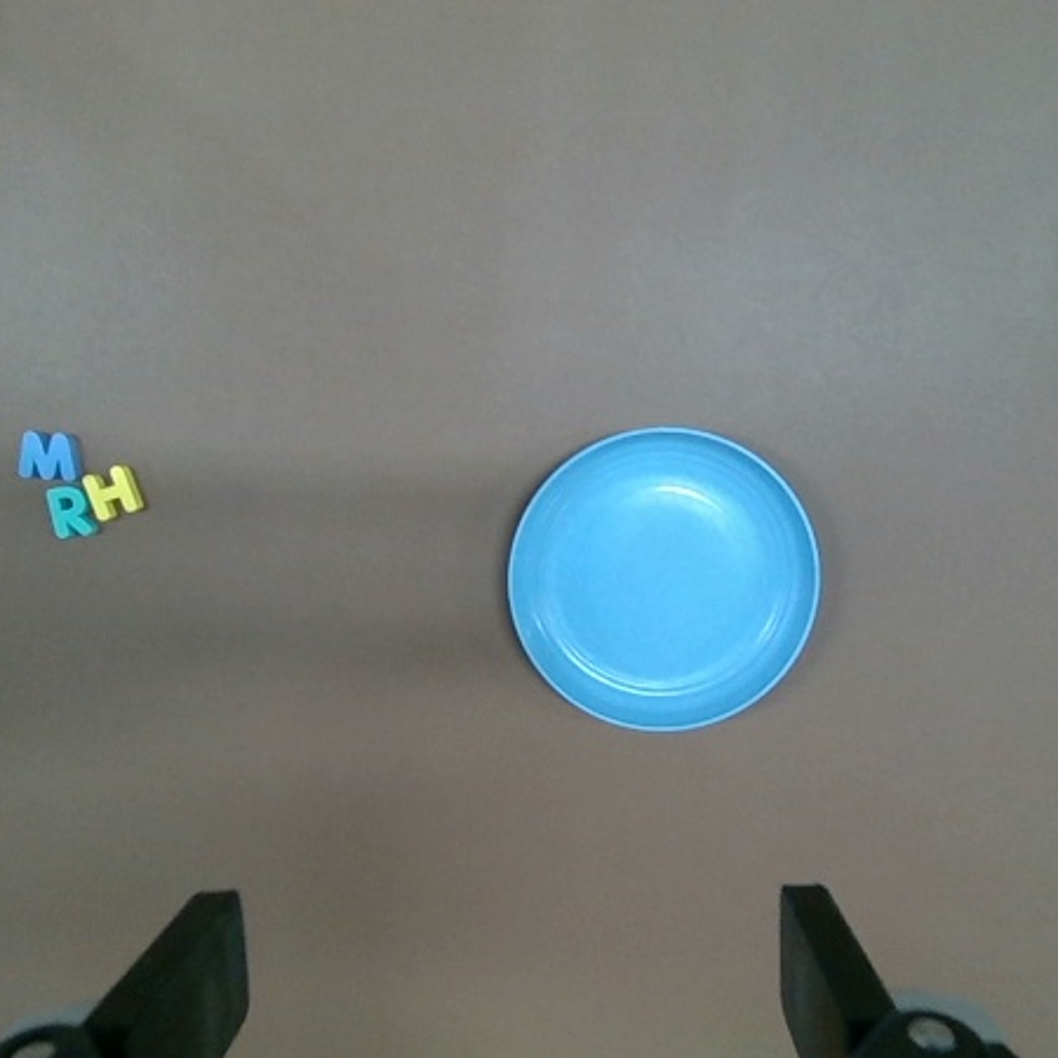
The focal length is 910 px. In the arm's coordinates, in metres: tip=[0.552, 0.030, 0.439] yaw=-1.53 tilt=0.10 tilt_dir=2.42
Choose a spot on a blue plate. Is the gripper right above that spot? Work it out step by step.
Blue plate: at (666, 553)
Where the gripper would land: (596, 533)
Error right in the image ≈ 0.045 m
Error up in the image ≈ -0.014 m
Image right, in the arm's axes = (cos(yaw), sin(yaw)) = (cos(-1.53), sin(-1.53)) = (0.041, -0.999)
Image up, in the arm's axes = (-sin(yaw), cos(yaw)) = (0.999, 0.041)
Move = error right × image right + error up × image up = 0.045 × (0.041, -0.999) + (-0.014) × (0.999, 0.041) = (-0.012, -0.046) m
Goal = tip + move = (0.552, 0.030) + (-0.012, -0.046) = (0.540, -0.016) m
Distance to move = √((-0.012)² + (-0.046)²) = 0.048 m
Lined up (within 0.02 m)? 0.048 ≥ 0.02, so no
